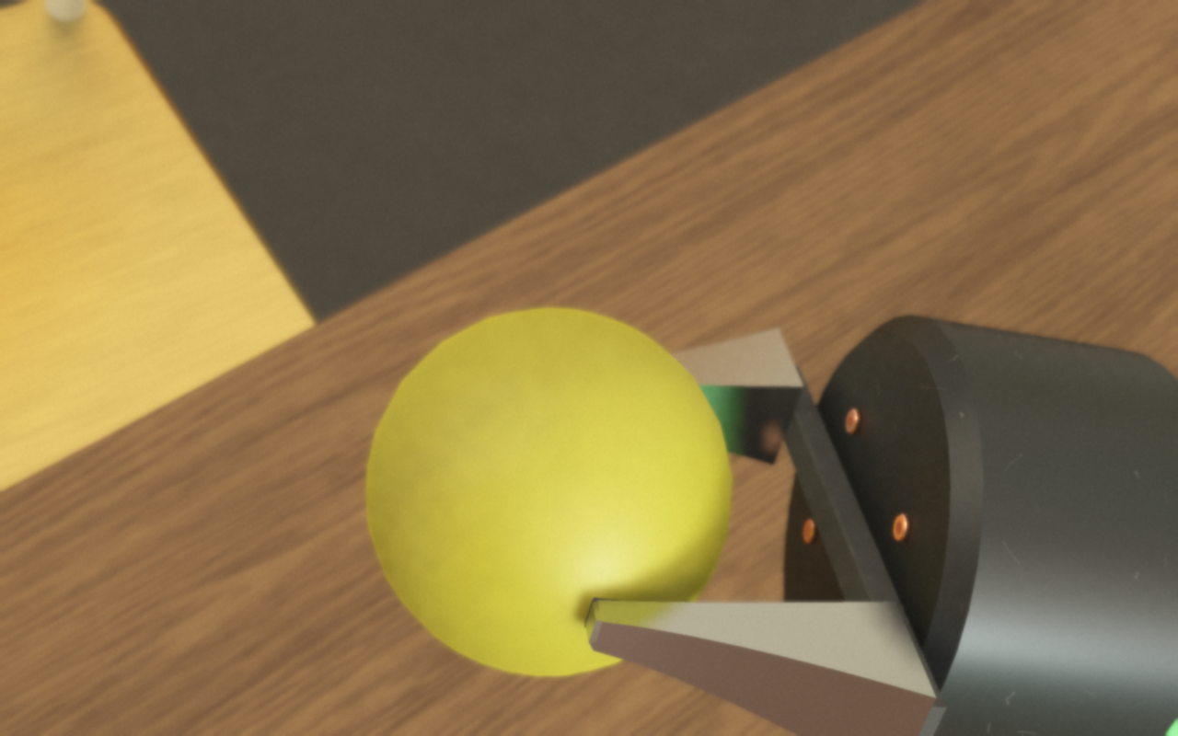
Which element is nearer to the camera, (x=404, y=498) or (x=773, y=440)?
(x=404, y=498)

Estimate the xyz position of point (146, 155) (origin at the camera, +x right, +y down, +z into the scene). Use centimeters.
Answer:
(-31.7, -15.2, 119.4)

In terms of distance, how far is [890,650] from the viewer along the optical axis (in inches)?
10.75

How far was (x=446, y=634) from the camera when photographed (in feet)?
0.949

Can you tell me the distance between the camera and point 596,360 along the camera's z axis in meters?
0.283

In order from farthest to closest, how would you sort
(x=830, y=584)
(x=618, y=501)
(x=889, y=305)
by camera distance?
(x=889, y=305) > (x=830, y=584) > (x=618, y=501)

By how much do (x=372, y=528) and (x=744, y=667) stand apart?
7.1 cm

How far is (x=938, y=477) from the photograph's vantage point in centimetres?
28.8

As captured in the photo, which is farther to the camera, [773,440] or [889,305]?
[889,305]

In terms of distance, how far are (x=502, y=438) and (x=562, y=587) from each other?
0.087 feet

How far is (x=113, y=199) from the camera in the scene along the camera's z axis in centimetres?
116.9

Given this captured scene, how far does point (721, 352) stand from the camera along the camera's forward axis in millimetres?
349

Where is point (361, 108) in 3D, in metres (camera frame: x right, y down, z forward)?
(-0.253, -0.288, 1.848)

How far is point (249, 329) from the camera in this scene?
3.750 feet

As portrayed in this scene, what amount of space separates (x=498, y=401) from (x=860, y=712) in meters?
0.078

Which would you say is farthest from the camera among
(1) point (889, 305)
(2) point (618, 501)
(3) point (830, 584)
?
(1) point (889, 305)

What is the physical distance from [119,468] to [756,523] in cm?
22.7

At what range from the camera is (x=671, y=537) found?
279mm

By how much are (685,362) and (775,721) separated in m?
0.092

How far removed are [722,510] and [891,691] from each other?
0.146 ft

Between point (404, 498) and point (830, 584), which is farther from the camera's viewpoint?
point (830, 584)

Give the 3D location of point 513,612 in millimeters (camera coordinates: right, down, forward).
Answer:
(-13, 41, 277)

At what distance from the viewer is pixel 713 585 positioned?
59.4 centimetres
